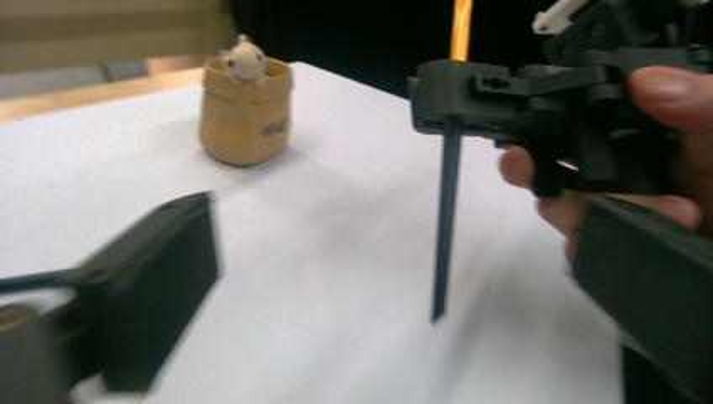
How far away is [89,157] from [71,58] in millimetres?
1426

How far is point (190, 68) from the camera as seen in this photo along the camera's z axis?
5.792 feet

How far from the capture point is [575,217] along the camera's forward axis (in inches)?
6.92

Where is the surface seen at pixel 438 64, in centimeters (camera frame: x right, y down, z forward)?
(3.2, -5.4, 14.3)

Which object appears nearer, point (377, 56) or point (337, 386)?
point (337, 386)

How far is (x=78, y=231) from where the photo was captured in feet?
0.765

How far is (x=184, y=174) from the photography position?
303 mm

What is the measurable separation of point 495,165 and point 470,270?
185mm

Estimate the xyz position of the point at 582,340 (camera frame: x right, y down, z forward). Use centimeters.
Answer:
(14.2, 8.7, 22.7)

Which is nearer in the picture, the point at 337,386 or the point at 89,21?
the point at 337,386

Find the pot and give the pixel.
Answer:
(246, 111)

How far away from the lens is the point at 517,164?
171mm

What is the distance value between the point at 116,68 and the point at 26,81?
0.455 metres

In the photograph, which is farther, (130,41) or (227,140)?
(130,41)

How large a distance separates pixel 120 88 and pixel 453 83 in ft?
1.576

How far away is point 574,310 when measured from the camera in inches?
9.70

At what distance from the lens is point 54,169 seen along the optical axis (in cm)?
28.1

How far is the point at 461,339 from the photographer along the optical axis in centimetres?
21.4
